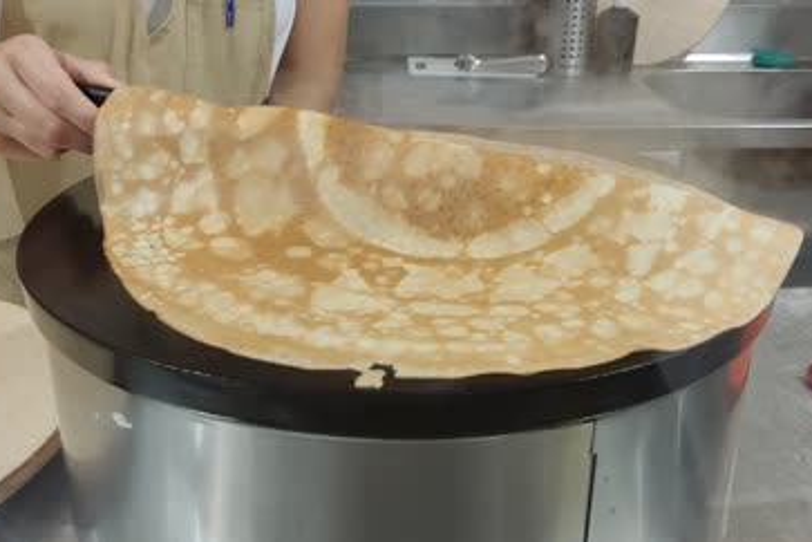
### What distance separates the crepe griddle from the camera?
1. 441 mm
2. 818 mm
2.

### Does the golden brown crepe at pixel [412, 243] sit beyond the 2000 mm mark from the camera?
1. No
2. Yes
1.

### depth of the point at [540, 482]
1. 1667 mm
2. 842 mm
2.

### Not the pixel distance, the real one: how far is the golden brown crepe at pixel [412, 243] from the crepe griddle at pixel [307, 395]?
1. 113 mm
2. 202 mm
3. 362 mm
2.

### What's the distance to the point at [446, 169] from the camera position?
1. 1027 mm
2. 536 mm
1.

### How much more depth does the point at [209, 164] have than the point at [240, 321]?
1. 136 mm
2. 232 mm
1.

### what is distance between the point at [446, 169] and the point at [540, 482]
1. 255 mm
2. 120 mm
1.

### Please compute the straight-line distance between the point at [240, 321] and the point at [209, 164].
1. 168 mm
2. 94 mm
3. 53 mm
1.

